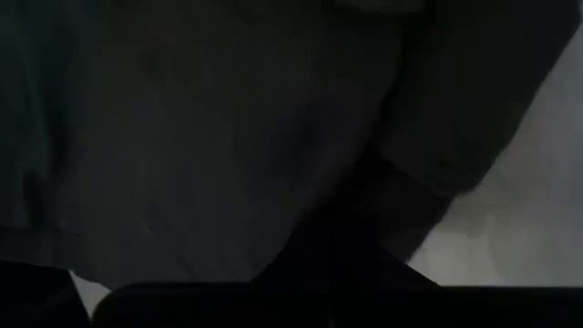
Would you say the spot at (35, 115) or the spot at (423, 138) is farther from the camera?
the spot at (35, 115)
